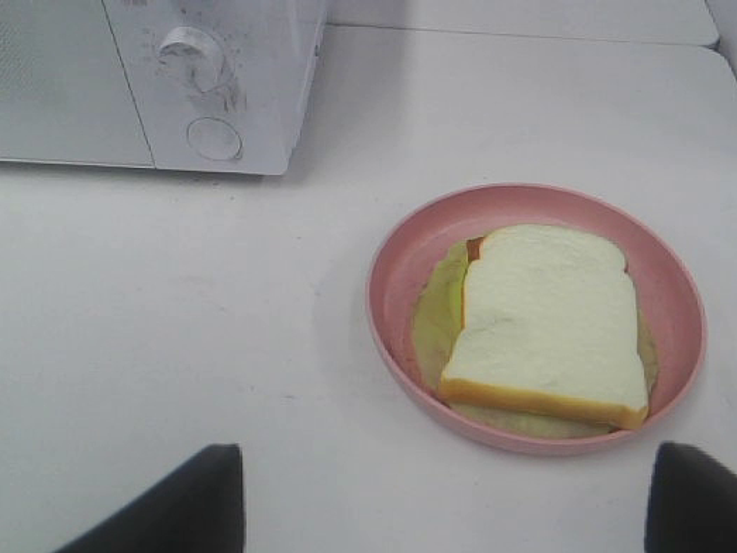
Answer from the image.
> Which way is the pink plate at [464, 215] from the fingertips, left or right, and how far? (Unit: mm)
19 mm right.
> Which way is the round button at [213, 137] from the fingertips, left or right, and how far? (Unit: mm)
154 mm left.
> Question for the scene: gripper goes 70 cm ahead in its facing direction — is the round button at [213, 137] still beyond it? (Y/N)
N.
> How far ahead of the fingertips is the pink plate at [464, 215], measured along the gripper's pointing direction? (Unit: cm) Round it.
Roughly 38 cm.
